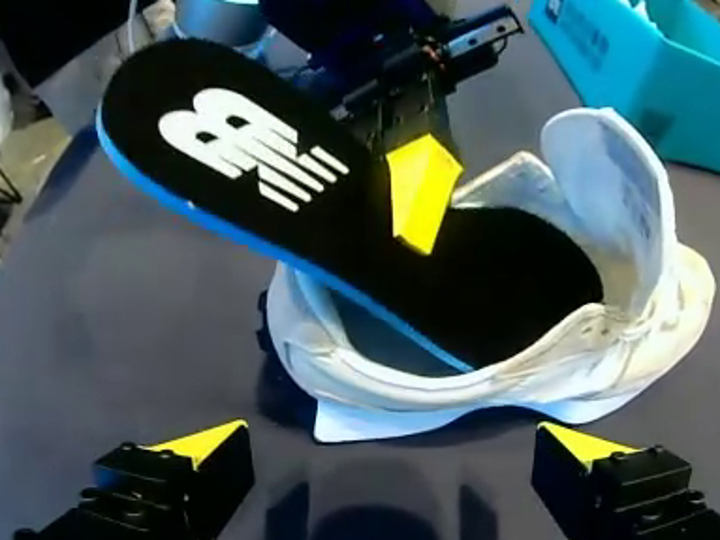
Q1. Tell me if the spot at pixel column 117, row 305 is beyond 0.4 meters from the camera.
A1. no

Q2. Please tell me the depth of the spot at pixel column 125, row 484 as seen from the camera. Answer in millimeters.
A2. 67

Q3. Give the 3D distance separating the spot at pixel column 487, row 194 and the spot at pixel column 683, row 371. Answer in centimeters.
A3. 21.3

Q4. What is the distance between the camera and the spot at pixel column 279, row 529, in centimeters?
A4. 18.3

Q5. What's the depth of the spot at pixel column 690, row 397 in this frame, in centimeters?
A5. 20.0

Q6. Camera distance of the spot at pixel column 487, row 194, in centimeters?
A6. 16.8

